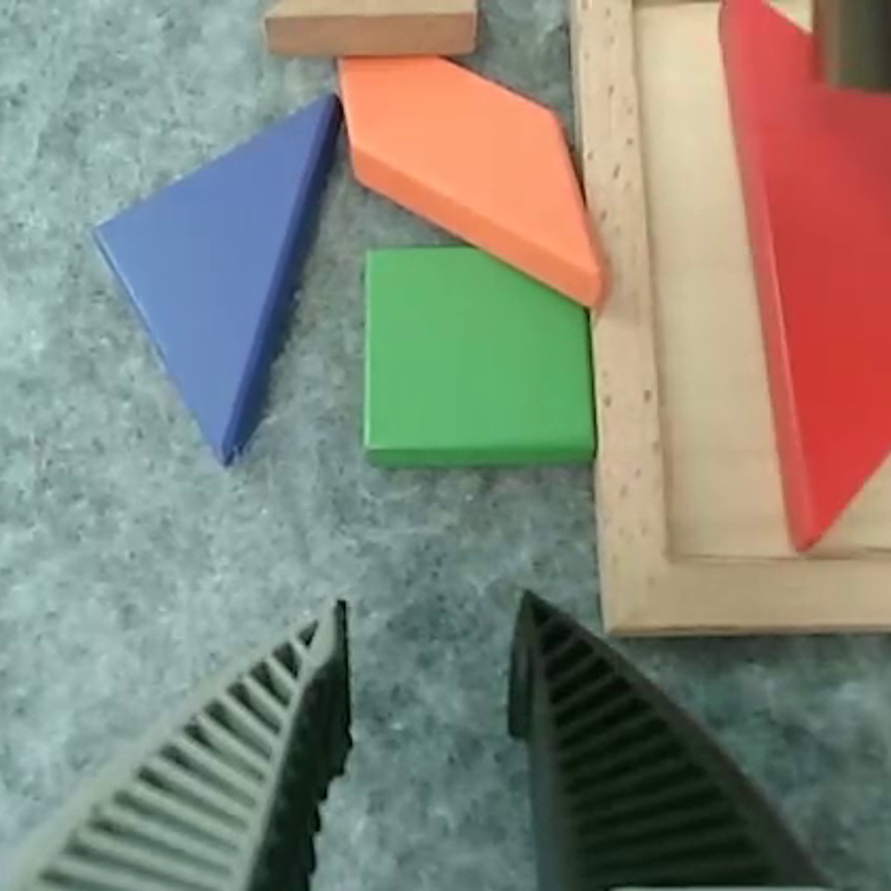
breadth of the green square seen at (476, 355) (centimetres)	3
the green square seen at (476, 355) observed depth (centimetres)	14
